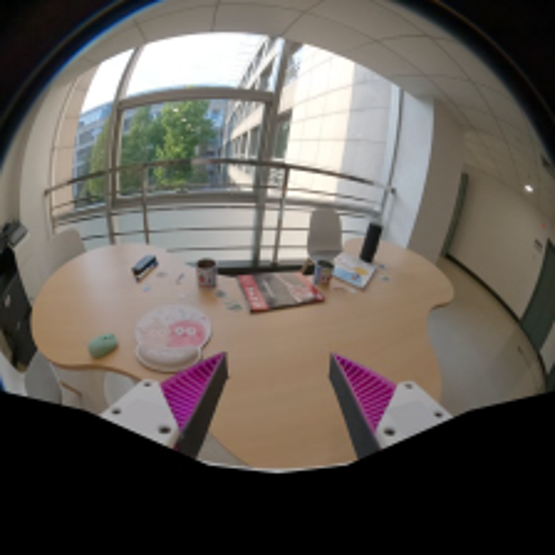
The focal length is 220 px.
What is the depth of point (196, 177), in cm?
172.3
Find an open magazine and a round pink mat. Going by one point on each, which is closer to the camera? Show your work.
Open magazine: at (281, 291), depth ≈ 77.4 cm
Round pink mat: at (174, 335), depth ≈ 52.4 cm
Depths: 52.4 < 77.4
Closer to the camera: round pink mat
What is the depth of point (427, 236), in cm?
226.2
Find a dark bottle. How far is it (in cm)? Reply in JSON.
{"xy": [372, 241], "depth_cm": 107.6}
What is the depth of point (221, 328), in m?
0.586
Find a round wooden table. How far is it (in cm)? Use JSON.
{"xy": [298, 348], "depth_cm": 56.4}
